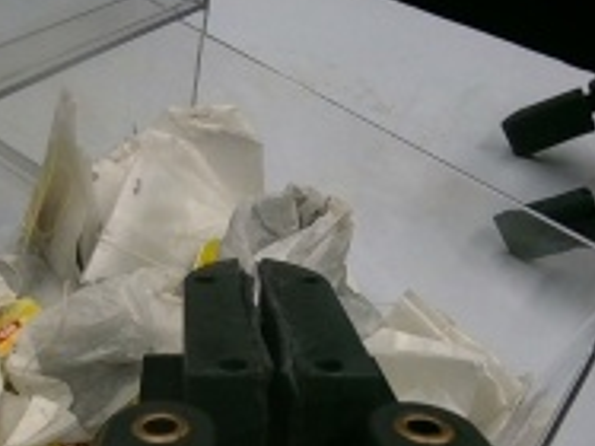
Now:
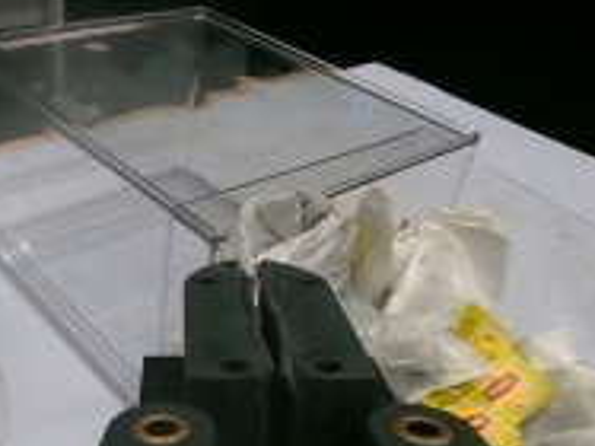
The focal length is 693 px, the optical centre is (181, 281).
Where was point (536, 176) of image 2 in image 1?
[348, 37]
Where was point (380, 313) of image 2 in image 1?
[76, 279]
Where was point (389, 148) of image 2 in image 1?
[73, 28]
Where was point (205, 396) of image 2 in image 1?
on the gripper
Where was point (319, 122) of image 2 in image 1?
out of view
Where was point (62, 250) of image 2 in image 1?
out of view
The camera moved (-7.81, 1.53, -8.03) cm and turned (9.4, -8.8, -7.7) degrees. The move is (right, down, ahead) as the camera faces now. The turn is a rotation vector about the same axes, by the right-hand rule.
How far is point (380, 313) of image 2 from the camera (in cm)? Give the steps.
Same point in image 1: (76, 279)
Lens distortion: small
Corrected for the turn = (76, 279) rotated by (-9.4, 8.8, 7.7) degrees = (176, 386)
Disparity in x = 176 - 380 = -204 px
Pixels from centre = 176 - 181 = -5 px
Depth = (focal length * move right - pixels from centre * move ahead) / disparity = (693 * (-7.81) - (-5) * (-8.03)) / (-204) = (-5412.33 - 40.15) / (-204) = -5452.48 / (-204) = 26.7 cm
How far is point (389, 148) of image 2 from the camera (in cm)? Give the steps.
Same point in image 1: (73, 28)
Lens distortion: small
Corrected for the turn = (73, 28) rotated by (-9.4, 8.8, 7.7) degrees = (208, 148)
Disparity in x = 208 - 389 = -181 px
Pixels from centre = 208 - 181 = 27 px
Depth = (focal length * move right - pixels from centre * move ahead) / disparity = (693 * (-7.81) - 27 * (-8.03)) / (-181) = (-5412.33 - (-216.81)) / (-181) = -5195.52 / (-181) = 28.7 cm
